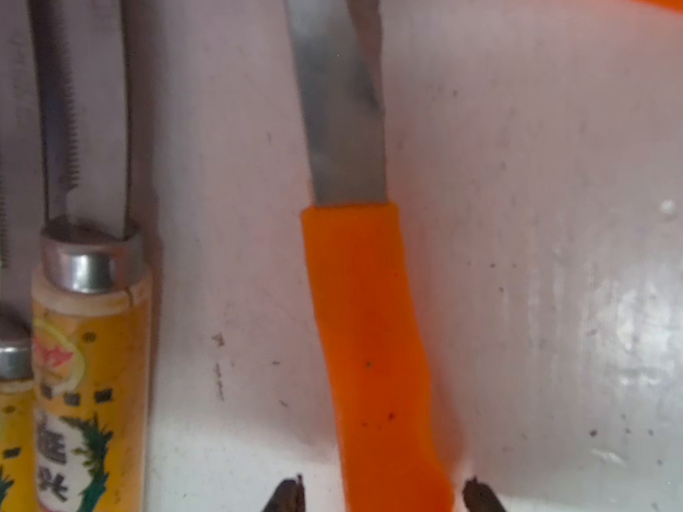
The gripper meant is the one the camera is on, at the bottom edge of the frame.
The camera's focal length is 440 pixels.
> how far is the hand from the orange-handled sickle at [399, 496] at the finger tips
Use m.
Around 0.011 m to the orange-handled sickle at [399, 496].
